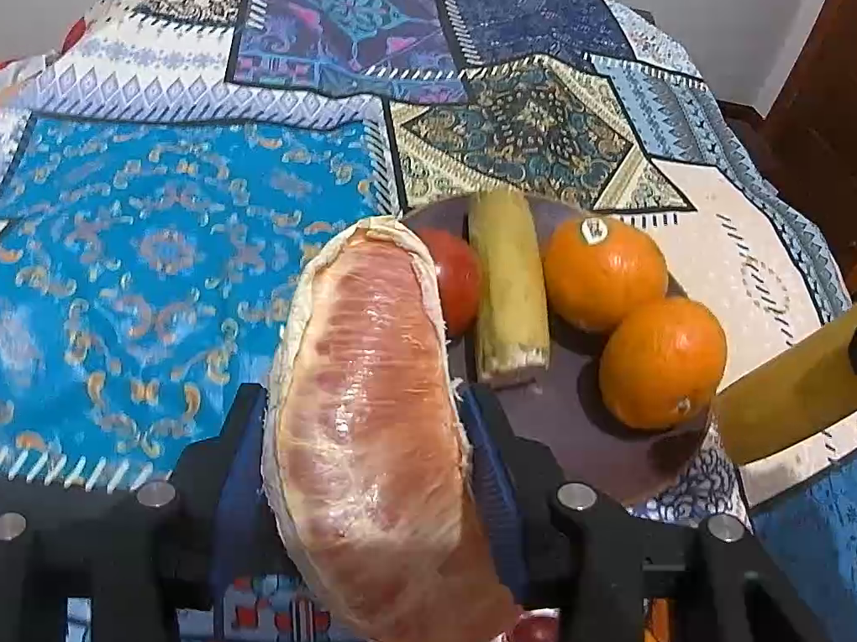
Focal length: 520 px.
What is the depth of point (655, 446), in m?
0.207
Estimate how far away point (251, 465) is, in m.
0.096
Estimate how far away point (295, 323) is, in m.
0.113
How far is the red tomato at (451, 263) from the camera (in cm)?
23.1
